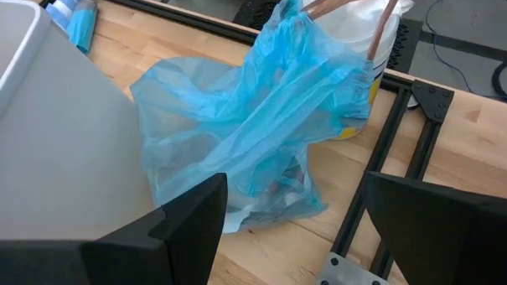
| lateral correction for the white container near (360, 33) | right |
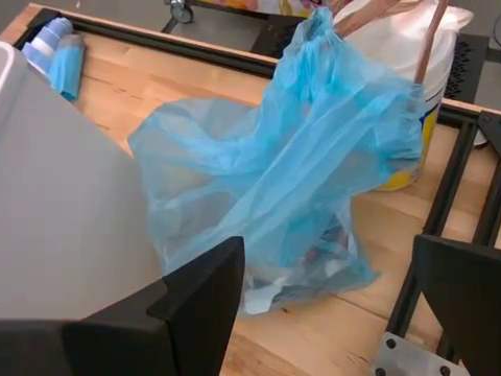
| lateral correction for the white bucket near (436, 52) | right |
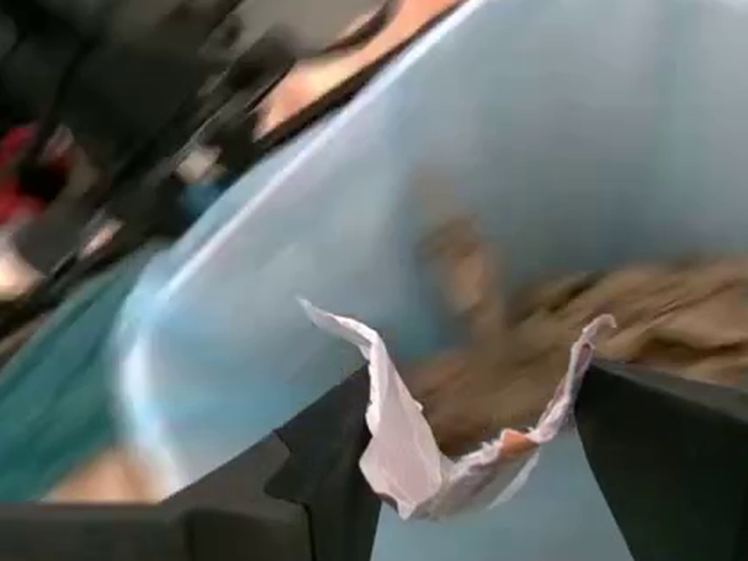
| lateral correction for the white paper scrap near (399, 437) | left |
